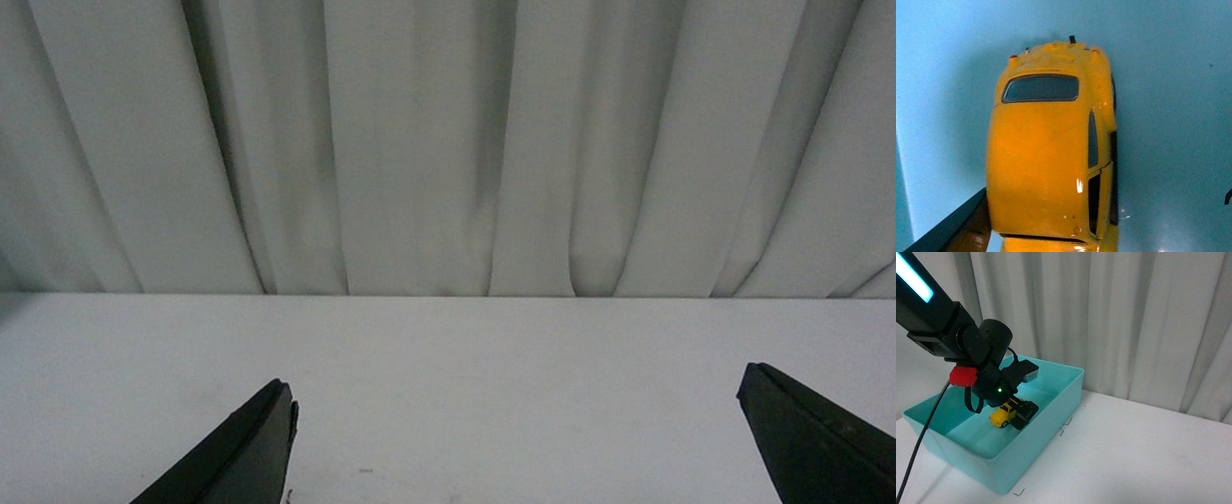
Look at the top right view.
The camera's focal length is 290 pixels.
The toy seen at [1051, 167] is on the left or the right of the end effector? left
